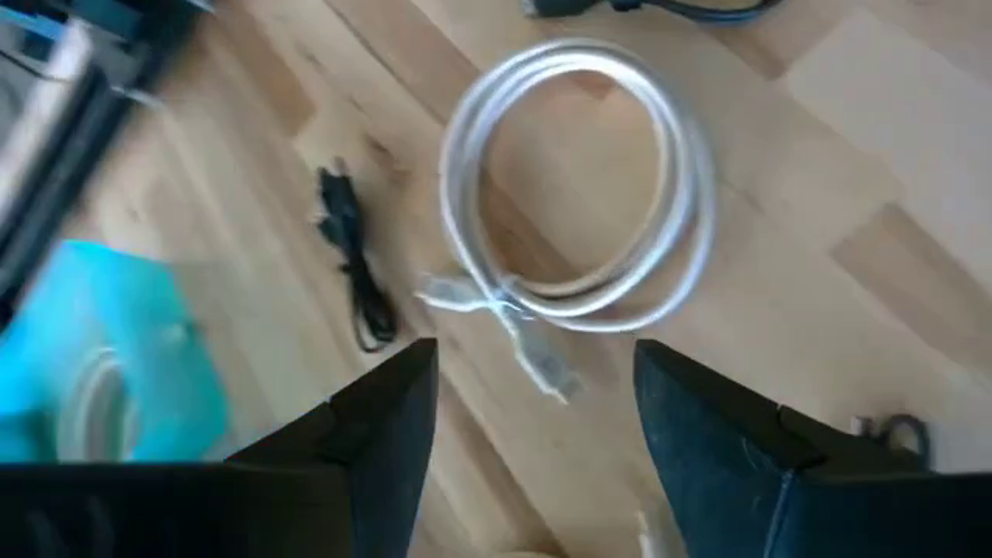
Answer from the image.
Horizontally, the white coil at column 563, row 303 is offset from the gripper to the right.
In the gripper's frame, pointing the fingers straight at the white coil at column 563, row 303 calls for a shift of 20 millimetres to the right and 37 millimetres down.
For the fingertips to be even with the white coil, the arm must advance 130 millimetres.
